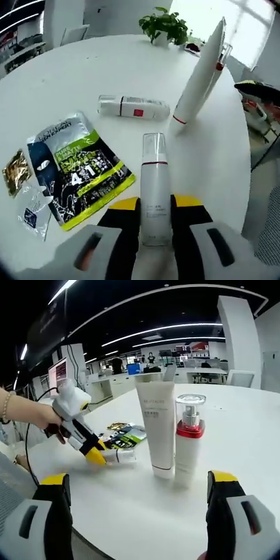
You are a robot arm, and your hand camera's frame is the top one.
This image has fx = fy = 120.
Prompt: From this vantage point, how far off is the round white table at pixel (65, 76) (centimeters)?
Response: Approx. 28.2cm.

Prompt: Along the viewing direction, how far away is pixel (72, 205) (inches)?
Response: Approx. 4.6in.

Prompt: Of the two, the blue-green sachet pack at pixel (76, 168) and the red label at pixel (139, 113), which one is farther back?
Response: The red label.

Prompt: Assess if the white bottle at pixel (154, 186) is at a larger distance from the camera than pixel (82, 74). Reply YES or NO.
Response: NO.

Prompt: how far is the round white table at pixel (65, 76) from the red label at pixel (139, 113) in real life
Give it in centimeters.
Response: Approx. 27.9cm.

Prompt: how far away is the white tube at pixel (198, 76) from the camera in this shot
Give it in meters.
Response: Approx. 0.119m.

